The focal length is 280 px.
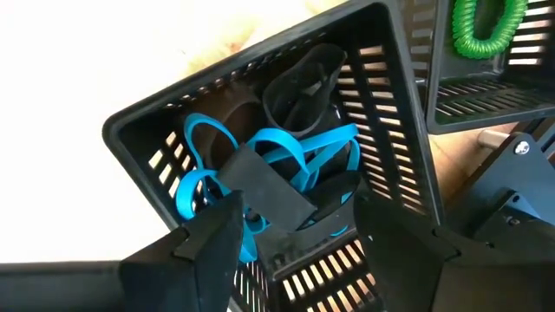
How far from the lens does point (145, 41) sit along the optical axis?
0.13 meters

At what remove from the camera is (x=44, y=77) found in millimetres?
126

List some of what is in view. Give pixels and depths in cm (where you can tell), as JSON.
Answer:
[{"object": "black mesh tray", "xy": [261, 113]}, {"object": "green coil", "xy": [482, 49], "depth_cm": 16.6}]

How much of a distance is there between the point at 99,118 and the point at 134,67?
31 mm

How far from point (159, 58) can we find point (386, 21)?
0.10 m

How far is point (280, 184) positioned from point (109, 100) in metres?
0.09

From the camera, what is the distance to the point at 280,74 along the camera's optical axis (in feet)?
0.44

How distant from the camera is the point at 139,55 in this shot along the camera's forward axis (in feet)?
0.44

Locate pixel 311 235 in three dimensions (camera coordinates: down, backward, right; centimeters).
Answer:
(4.8, -16.9, 2.1)

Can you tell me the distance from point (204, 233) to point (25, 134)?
4.77 inches

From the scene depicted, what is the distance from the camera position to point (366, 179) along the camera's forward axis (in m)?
0.18

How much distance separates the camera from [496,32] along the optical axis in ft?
0.55

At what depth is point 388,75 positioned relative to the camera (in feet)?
0.39

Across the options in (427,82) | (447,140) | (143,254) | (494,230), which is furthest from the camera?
(447,140)

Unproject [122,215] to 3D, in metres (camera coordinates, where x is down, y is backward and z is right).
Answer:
(0.033, -0.154, -0.085)

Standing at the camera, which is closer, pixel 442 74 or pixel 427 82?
pixel 427 82

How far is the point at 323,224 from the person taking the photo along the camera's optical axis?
0.16 m

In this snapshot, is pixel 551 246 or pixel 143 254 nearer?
pixel 143 254
